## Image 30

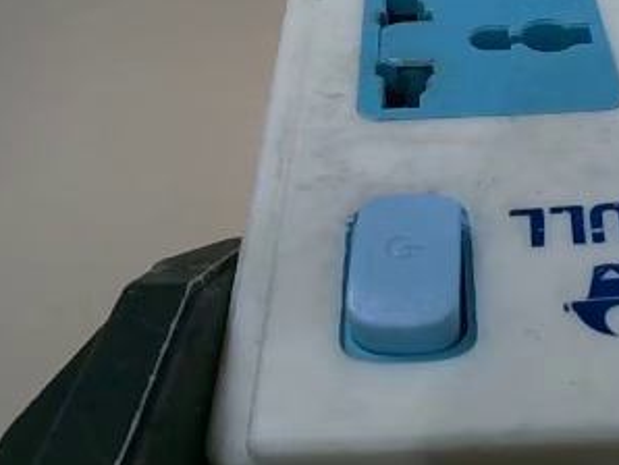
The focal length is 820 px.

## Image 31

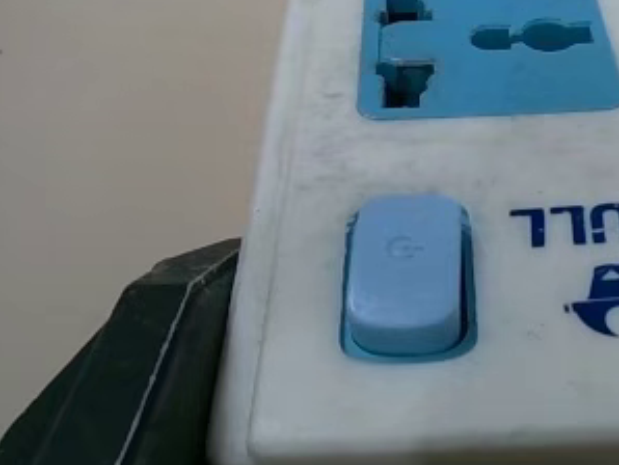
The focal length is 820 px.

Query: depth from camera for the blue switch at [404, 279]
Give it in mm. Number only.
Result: 73
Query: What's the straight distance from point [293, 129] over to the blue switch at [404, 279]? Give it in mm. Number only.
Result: 28
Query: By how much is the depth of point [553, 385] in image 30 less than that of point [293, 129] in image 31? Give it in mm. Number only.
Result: 26
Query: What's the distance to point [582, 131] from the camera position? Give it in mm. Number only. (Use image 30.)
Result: 85
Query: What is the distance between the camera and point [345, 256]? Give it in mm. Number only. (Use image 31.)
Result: 77
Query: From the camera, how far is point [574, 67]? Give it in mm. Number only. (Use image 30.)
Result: 93
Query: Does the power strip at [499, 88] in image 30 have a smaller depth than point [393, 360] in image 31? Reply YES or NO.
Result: NO.
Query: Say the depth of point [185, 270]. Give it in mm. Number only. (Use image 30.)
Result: 81
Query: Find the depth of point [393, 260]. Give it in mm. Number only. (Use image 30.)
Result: 74
